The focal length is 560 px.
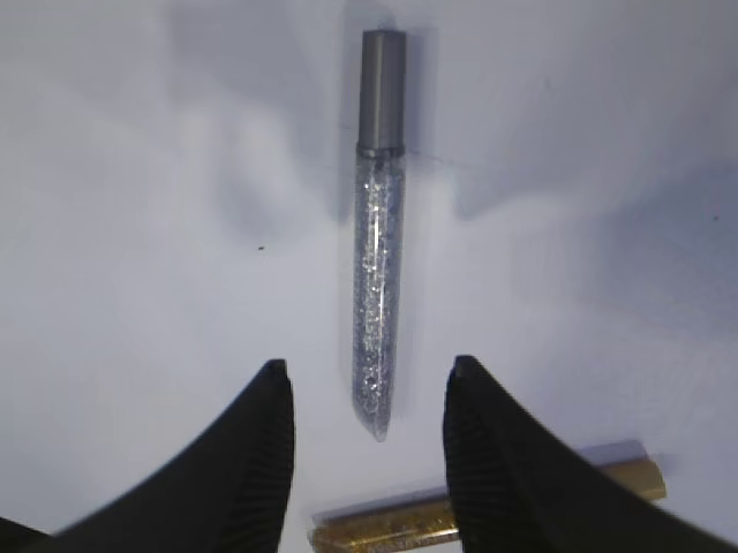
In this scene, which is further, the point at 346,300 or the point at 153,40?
the point at 346,300

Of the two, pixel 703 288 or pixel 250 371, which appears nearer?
pixel 703 288

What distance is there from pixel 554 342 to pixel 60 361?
174 mm

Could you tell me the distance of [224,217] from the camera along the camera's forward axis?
180 millimetres

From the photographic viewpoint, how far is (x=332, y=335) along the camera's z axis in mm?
194

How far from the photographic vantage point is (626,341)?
0.187 metres

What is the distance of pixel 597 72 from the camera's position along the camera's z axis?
15.6 centimetres

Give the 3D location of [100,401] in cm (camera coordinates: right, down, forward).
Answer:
(-10.1, 5.5, 21.2)

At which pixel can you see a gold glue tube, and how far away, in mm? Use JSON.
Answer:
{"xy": [413, 525], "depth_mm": 211}

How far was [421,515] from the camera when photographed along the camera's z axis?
0.212 meters

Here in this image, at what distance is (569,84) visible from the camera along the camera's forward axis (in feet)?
0.519

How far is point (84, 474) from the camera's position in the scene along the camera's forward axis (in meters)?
0.226

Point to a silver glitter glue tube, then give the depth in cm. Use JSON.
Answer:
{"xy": [376, 266], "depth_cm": 17.1}

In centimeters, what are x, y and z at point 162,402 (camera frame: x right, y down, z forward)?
(-7.7, 5.5, 21.0)

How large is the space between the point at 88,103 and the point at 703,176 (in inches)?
7.17

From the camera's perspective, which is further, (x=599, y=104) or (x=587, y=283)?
(x=587, y=283)

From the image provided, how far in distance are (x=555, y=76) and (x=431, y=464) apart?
142 mm

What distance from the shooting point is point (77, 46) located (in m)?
0.164

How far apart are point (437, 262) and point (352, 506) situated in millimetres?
108
